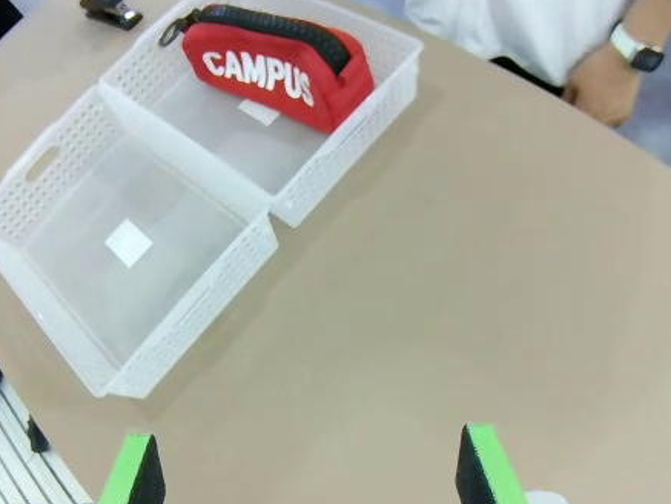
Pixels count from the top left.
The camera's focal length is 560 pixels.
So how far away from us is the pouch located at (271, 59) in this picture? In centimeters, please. That's 53.1 cm.
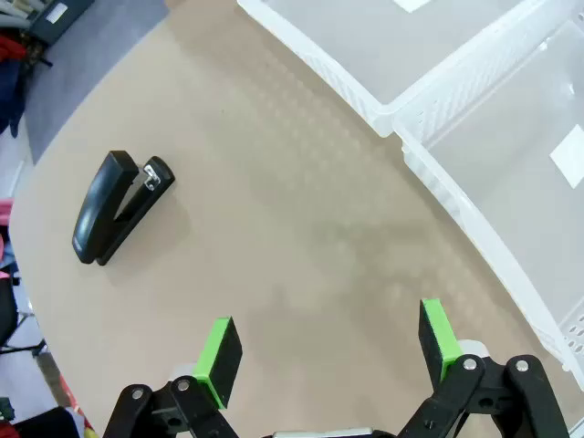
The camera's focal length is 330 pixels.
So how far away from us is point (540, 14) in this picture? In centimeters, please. That's 16.6 cm.
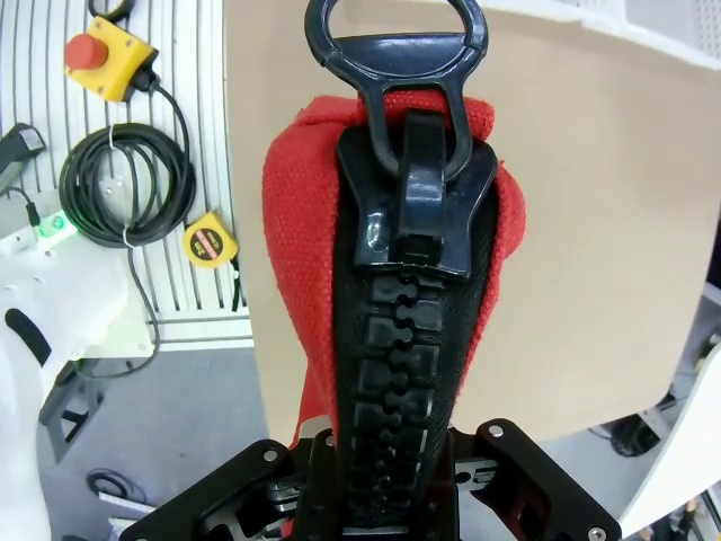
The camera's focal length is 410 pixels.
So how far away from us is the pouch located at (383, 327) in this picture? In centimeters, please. That's 6.9 cm.
